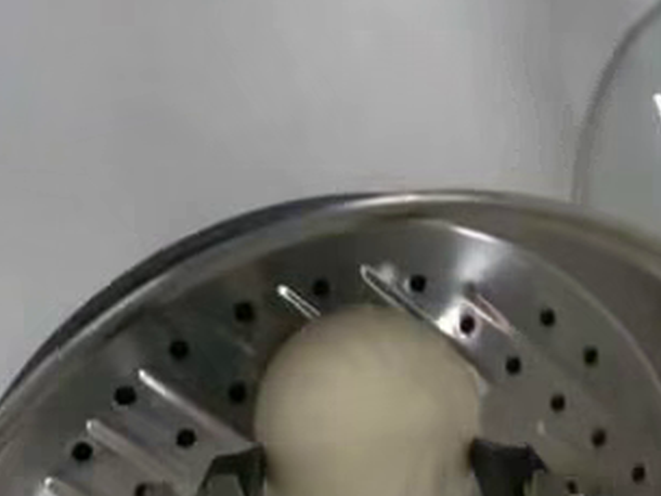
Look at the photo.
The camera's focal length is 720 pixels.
shallower of pixel (x=89, y=139) and the smooth cream-white baozi at (x=369, y=412) = smooth cream-white baozi at (x=369, y=412)
